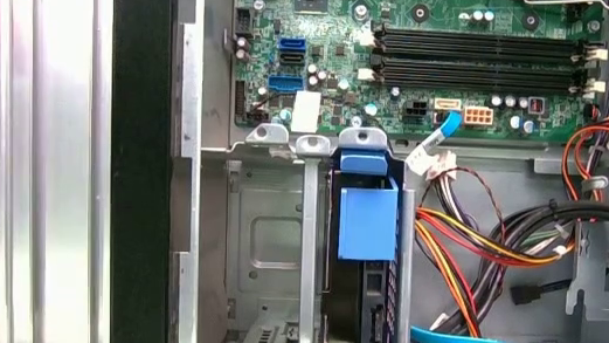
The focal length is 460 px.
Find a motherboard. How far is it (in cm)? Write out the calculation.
Location: (388, 20)
Edge pixels: (235, 20), (599, 28)
Span in pixels = sqrt((599 - 235)**2 + (28 - 20)**2) = 364 px
True span ~ 24.0 cm
Depth = focal length * true span / span in pixels = 460 * 24.0 / 364 = 30.3 cm
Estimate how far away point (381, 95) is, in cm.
30.4
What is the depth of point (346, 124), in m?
0.306
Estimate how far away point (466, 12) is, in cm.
30.5
